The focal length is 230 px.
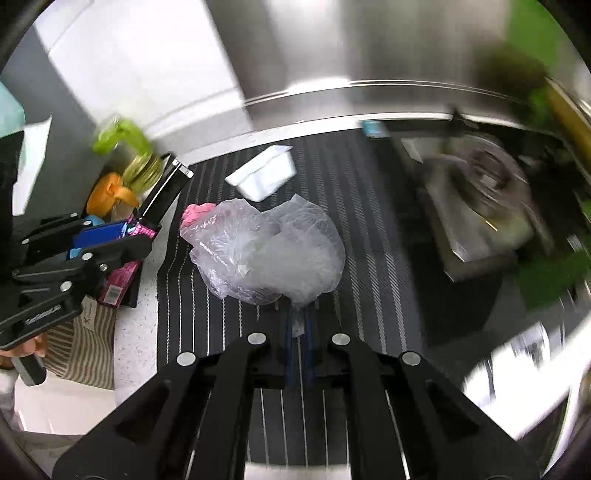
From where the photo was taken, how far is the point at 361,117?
0.336 metres

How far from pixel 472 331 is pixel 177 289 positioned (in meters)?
0.344

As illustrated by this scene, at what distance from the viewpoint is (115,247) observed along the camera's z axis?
110 mm

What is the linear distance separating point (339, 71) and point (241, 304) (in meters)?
0.356

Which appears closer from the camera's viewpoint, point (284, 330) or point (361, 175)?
point (284, 330)

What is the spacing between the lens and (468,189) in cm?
20.5

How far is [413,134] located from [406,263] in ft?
0.677

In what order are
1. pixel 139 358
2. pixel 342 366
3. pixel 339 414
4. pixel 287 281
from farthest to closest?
pixel 139 358
pixel 339 414
pixel 287 281
pixel 342 366

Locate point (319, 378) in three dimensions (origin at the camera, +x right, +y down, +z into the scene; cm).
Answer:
(0.8, 4.7, 6.6)

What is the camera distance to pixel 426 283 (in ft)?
0.663

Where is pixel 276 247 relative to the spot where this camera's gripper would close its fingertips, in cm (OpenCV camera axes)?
(-1.1, -3.2, -1.4)

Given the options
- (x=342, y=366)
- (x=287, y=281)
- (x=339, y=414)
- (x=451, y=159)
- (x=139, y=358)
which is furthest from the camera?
(x=139, y=358)

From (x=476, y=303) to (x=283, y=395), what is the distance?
22.0cm

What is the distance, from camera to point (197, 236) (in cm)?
14.2

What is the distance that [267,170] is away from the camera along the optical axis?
0.257 metres

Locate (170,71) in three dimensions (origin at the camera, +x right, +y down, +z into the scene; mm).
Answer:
(-196, -262, 240)

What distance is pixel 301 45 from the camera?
23.6 cm

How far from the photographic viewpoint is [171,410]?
0.042 meters

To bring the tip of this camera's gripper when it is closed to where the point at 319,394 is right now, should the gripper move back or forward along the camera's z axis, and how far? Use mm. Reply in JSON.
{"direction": "forward", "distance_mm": 49}

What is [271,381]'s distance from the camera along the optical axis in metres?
0.066

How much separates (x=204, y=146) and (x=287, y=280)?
37.5cm

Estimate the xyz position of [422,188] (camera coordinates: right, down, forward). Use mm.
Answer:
(153, -61, 239)

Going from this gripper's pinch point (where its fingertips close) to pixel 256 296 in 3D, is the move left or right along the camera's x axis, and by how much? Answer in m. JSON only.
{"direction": "left", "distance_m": 0.023}

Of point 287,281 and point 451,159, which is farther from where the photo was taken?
point 451,159

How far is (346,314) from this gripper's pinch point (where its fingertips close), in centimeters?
10.0

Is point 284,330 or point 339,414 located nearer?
point 284,330

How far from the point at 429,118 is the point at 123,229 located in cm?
44.9
